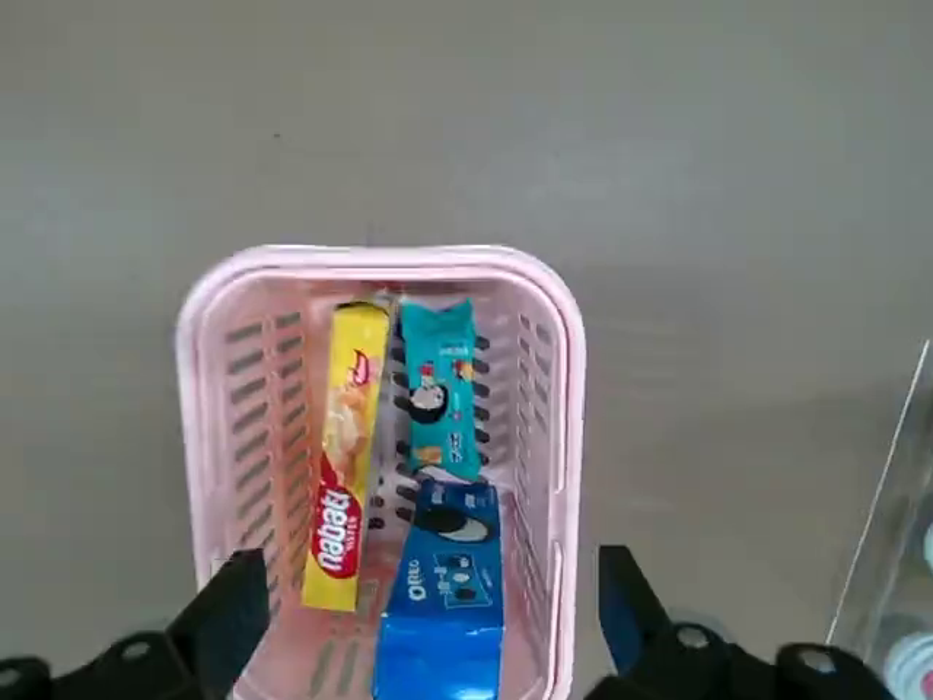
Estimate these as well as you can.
[request] sideways offset the yellow box at x=346, y=474 vs gripper
(in mm) Leave out the unit. Use signs: + is right.
[reply] -66
[request] Does pointing the jaws straight at the blue packet at x=442, y=586 require an upward or a downward shift in the gripper camera image?
[reply] down
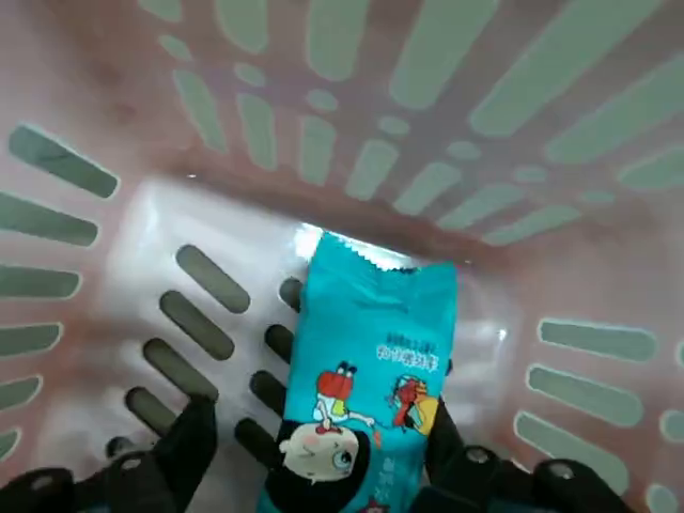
[request] sideways offset the pink basket at x=80, y=230 vs gripper
(in mm) Leave out the unit. Count right as positive.
[reply] -73
[request] Does pointing the jaws straight at the pink basket at x=80, y=230 require an upward or a downward shift in the gripper camera image?
[reply] up
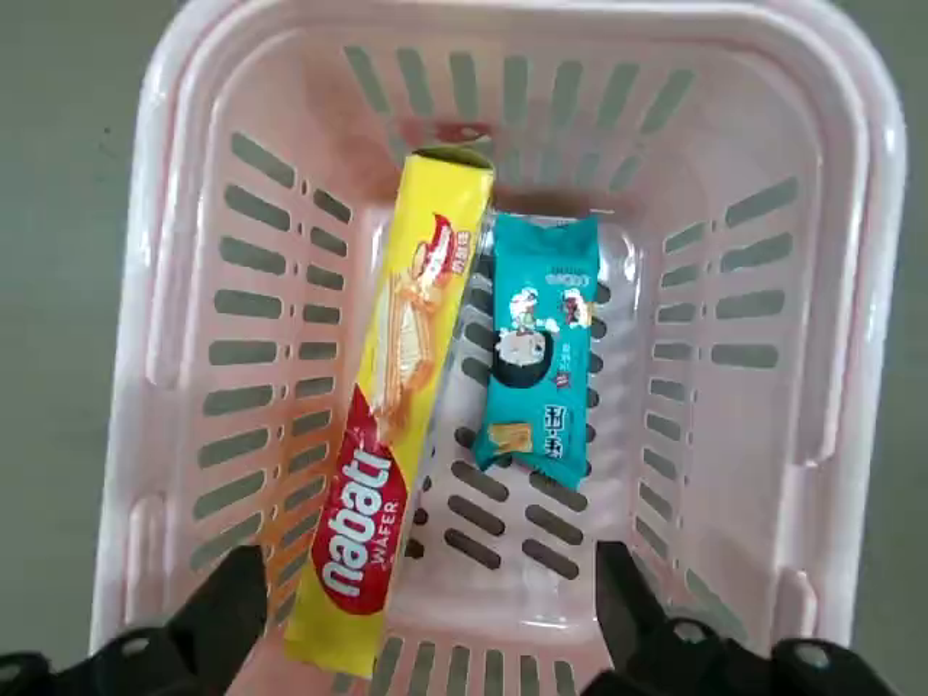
[request] sideways offset the small teal packet at x=541, y=344 vs gripper
(in mm) Leave out the unit. Use signs: + is right.
[reply] 43
[request] Does pointing the jaws straight at the pink basket at x=848, y=189 require an upward or a downward shift in the gripper camera image?
[reply] up
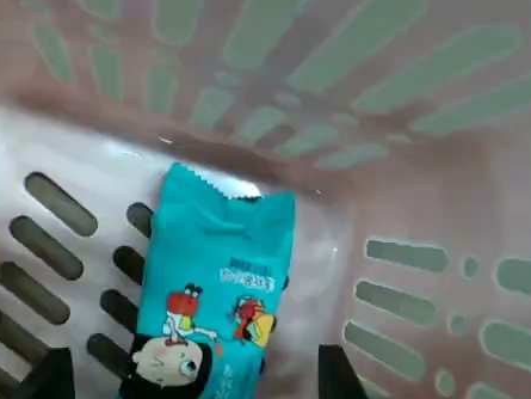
[request] Does pointing the jaws straight at the teal packet at x=201, y=321 require an upward or a downward shift in the gripper camera image?
[reply] up
